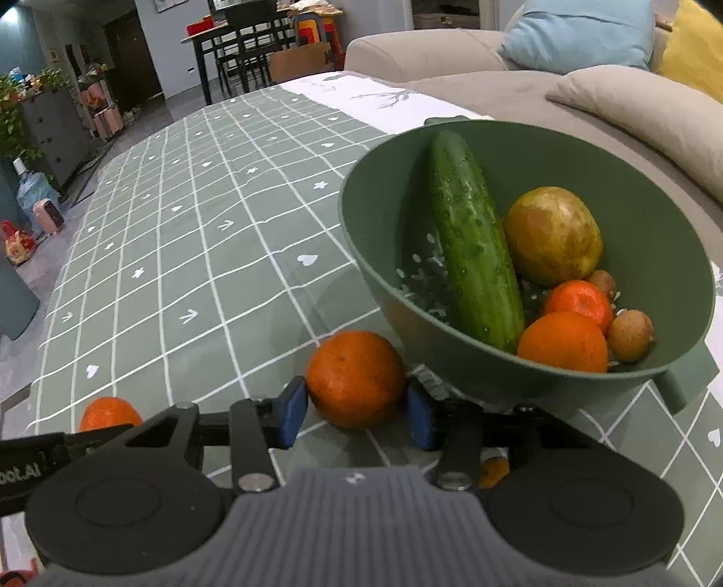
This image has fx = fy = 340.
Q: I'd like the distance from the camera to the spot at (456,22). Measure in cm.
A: Looks like 236.6 centimeters.
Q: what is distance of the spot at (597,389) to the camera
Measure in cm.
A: 8.2 centimeters from the camera.
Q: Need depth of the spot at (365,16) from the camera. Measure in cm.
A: Estimated at 173.4 centimeters.
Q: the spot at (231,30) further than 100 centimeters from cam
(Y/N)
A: Y
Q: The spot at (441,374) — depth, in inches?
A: Depth: 5.2 inches.
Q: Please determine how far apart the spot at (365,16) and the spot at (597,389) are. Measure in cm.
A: About 263.8 centimeters apart.
